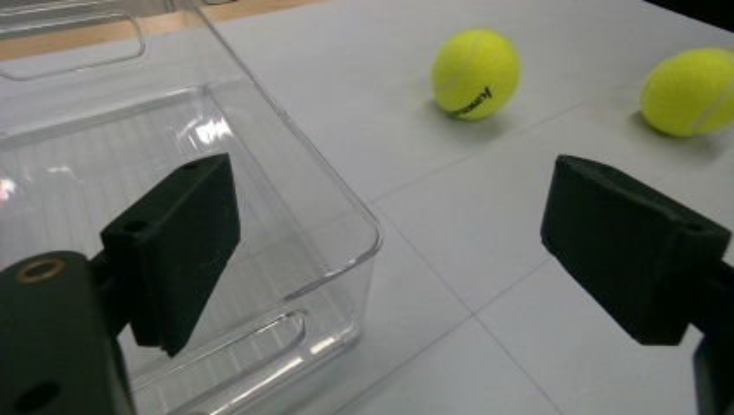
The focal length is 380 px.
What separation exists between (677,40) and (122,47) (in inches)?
24.47

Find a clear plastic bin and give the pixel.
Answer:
(286, 173)

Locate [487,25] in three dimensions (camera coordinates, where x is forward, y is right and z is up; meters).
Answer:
(0.437, 0.141, 0.214)

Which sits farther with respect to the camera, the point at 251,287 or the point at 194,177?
the point at 251,287

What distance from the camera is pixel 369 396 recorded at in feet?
0.54

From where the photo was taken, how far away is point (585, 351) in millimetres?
186

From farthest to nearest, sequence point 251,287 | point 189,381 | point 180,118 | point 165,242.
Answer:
point 180,118 → point 251,287 → point 189,381 → point 165,242

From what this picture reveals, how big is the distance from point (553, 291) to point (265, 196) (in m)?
0.18

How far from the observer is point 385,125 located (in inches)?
11.66

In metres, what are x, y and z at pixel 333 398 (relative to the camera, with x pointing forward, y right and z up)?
(0.163, -0.015, -0.083)

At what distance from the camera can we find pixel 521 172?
0.27 meters

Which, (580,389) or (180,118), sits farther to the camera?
(180,118)

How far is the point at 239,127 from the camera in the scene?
0.883 feet

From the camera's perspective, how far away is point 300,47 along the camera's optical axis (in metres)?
0.37

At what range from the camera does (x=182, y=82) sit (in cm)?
32.0

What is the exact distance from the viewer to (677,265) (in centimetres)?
6.5

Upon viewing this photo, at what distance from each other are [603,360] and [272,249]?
0.18m

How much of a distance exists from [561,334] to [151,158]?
0.27 meters
